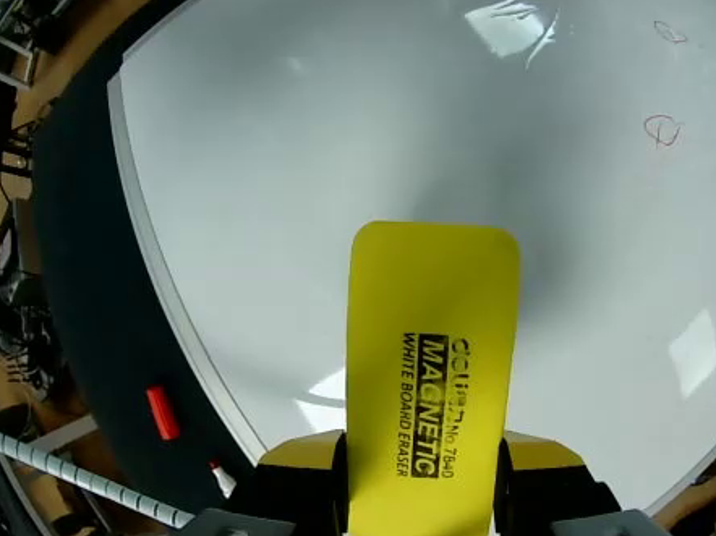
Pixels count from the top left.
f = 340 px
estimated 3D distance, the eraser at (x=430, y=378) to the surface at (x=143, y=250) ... 0.216 metres.
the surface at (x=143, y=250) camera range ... 0.207 metres.
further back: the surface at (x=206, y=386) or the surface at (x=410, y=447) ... The surface at (x=206, y=386).
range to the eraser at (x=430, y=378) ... 0.083 metres.
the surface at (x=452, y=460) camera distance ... 0.079 metres.
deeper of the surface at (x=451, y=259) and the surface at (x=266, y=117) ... The surface at (x=266, y=117).
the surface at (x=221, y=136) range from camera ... 0.199 metres.
